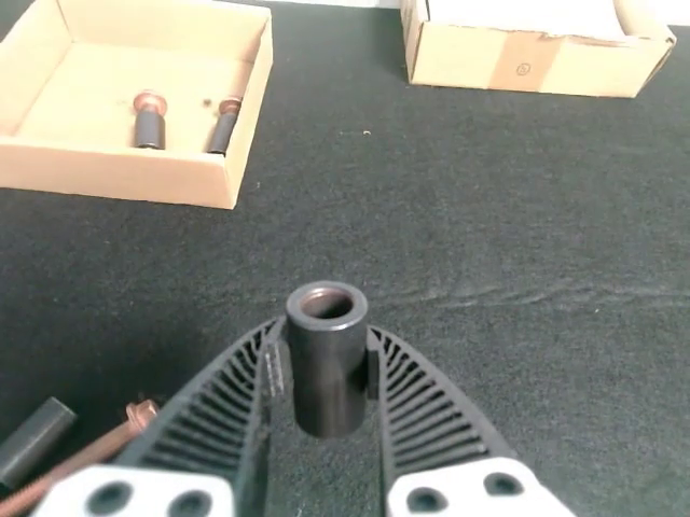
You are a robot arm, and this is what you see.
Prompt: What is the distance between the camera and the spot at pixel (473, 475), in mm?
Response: Around 78 millimetres.

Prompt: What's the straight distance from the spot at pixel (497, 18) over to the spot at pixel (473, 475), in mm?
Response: Around 378 millimetres.

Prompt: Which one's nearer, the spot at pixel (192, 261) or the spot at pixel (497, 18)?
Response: The spot at pixel (192, 261).

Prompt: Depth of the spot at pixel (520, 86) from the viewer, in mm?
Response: Around 384 millimetres.

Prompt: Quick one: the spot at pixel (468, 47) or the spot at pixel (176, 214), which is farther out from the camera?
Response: The spot at pixel (468, 47).

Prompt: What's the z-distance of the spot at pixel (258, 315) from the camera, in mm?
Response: Around 263 millimetres.

